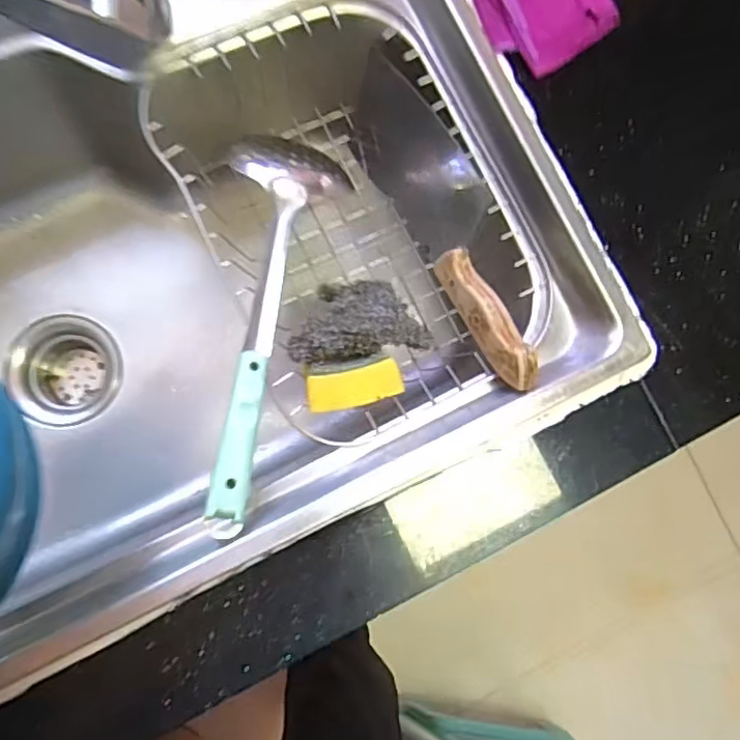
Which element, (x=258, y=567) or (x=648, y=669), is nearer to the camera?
(x=258, y=567)

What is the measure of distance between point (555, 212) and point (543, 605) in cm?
98.6

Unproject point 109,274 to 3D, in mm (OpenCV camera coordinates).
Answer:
(-277, -102, 675)

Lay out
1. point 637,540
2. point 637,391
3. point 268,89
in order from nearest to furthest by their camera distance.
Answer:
point 637,391 → point 268,89 → point 637,540

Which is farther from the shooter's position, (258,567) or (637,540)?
(637,540)

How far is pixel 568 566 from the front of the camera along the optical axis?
1253 mm

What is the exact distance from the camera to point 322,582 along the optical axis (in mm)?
430

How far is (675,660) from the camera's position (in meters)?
1.288

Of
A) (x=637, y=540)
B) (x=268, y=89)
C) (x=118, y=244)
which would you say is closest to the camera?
(x=268, y=89)

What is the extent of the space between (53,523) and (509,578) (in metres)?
0.885

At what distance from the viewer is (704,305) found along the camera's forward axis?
19.70 inches

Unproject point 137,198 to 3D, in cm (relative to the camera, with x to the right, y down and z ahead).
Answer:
(-24.0, -17.6, 65.7)

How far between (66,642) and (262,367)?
0.214 m

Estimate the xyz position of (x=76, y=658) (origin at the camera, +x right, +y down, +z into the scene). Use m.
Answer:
(-0.186, 0.183, 0.398)

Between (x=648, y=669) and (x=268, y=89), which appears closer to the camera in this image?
(x=268, y=89)

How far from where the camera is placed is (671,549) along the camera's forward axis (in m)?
1.274

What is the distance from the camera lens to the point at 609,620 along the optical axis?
1.266m

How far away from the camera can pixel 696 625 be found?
128.6 centimetres

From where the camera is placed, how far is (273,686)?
1115 millimetres

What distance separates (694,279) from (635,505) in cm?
87.0

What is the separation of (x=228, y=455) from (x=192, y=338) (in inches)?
12.69

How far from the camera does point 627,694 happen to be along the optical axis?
1270 millimetres

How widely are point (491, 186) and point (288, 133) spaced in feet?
0.657
